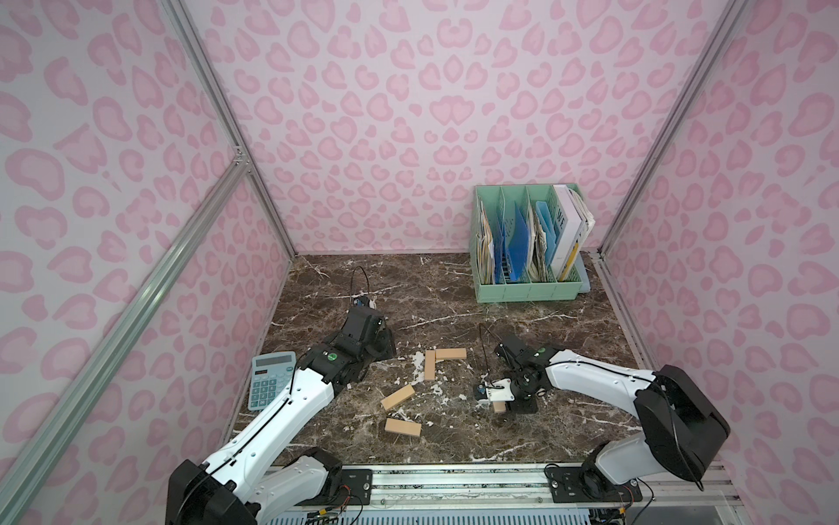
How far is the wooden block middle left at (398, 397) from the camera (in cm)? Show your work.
Physical span ≈ 9.2 cm
Edge pixels: (382, 406), (413, 388)
Apparent span = √((413 − 382)² + (406 − 388)²) = 36 px
Focal length ≈ 330 px
Depth = focal length × physical span ÷ apparent span = 330 × 9.2 ÷ 36 = 84.3 cm
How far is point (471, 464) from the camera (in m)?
0.790
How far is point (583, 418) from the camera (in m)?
0.849
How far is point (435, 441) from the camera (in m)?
0.818
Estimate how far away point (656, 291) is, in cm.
100.7
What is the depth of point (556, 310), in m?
1.065
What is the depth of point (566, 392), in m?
0.892
